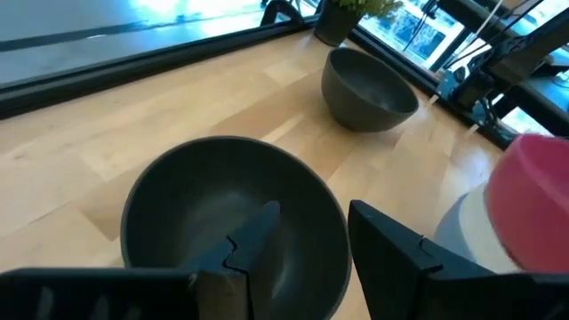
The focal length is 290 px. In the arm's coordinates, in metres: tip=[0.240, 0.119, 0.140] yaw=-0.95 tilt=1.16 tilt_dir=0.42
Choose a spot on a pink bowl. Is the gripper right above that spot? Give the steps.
Pink bowl: pixel (528, 183)
Spot straight below the gripper: below the picture
Offset right in the picture ≈ 0.193 m
Offset up in the picture ≈ 0.079 m
Picture right, in the arm's axes = (cos(yaw), sin(yaw)) = (cos(-0.95), sin(-0.95)) = (0.582, -0.813)
Picture up, in the arm's axes = (-sin(yaw), cos(yaw)) = (0.813, 0.582)
Move = offset right × picture right + offset up × picture up = 0.193 × (0.582, -0.813) + 0.079 × (0.813, 0.582) = (0.177, -0.111) m
Target = tip + move = (0.240, 0.119) + (0.177, -0.111) = (0.417, 0.008) m
Length of the move = √(0.177² + (-0.111)²) = 0.209 m
Lined up (within 0.02 m)? 0.209 ≥ 0.02, so no
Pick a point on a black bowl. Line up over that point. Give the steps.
Black bowl: pixel (386, 96)
Spot straight below the gripper: below the picture
Offset right in the picture ≈ 0.213 m
Offset up in the picture ≈ 0.351 m
Picture right, in the arm's axes = (cos(yaw), sin(yaw)) = (cos(-0.95), sin(-0.95)) = (0.582, -0.813)
Picture up, in the arm's axes = (-sin(yaw), cos(yaw)) = (0.813, 0.582)
Move = offset right × picture right + offset up × picture up = 0.213 × (0.582, -0.813) + 0.351 × (0.813, 0.582) = (0.409, 0.031) m
Target = tip + move = (0.240, 0.119) + (0.409, 0.031) = (0.649, 0.150) m
Length of the move = √(0.409² + 0.031²) = 0.410 m
Lined up already (within 0.02 m)? 0.410 ≥ 0.02, so no
